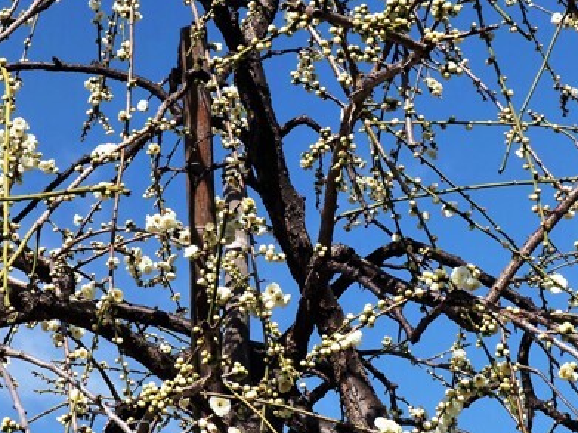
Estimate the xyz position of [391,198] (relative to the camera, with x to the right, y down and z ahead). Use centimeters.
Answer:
(24, -4, 277)

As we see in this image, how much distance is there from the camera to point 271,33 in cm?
269

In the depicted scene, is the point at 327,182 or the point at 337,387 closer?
the point at 327,182

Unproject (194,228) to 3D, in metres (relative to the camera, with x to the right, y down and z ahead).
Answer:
(-0.27, 0.03, 3.25)

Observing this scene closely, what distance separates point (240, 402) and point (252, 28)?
4.00 feet

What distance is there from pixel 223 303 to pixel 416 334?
0.60 metres

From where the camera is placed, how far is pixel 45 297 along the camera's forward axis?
2.92 meters

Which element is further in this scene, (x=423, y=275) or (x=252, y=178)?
(x=252, y=178)

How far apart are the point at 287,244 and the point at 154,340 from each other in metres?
0.50

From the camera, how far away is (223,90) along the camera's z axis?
297 cm

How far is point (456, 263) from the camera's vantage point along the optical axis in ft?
11.2

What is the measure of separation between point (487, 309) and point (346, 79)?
2.00 feet

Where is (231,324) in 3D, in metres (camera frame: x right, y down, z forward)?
(-0.16, 0.29, 3.19)

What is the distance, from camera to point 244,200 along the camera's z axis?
2991 millimetres

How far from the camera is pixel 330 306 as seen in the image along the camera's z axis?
3.38m

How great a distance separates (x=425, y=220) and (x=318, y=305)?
0.59m

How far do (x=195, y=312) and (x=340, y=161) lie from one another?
65 centimetres

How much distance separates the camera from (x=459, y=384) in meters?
2.59

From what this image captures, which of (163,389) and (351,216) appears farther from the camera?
(351,216)

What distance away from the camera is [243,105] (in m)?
3.39

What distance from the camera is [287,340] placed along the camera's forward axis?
341 centimetres
